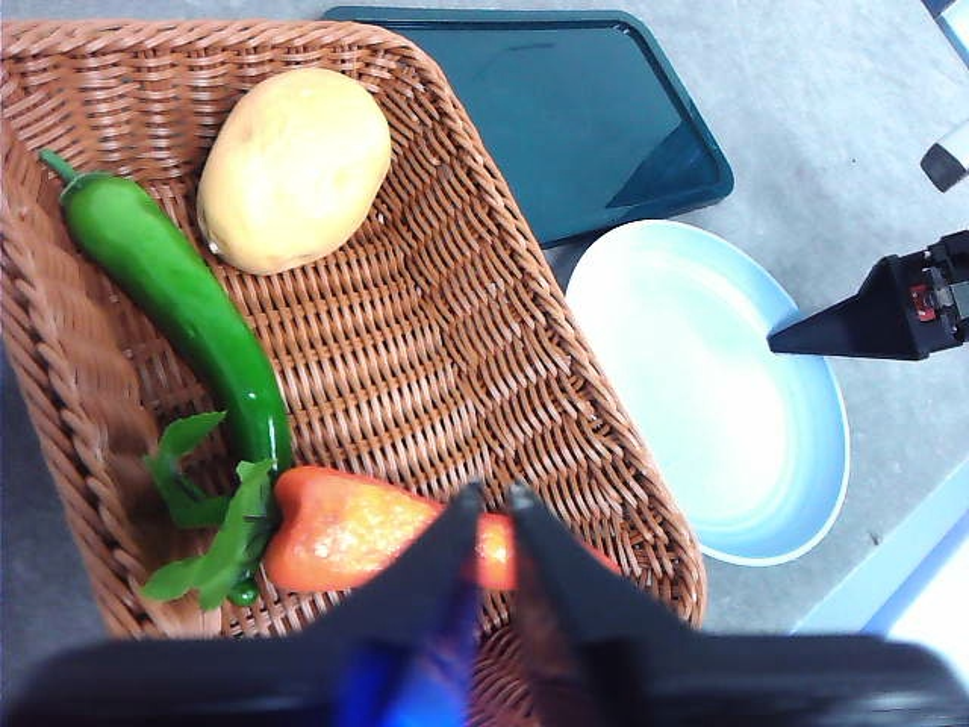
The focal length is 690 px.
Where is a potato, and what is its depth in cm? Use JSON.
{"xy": [295, 170], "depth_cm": 25.3}
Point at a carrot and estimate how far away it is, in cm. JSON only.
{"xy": [356, 530], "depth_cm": 21.7}
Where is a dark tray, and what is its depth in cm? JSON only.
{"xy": [583, 114], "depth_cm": 45.3}
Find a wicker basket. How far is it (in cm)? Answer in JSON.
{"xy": [456, 349], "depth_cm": 31.9}
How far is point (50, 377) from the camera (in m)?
0.196
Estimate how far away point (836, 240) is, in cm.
53.5
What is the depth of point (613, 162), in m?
0.447
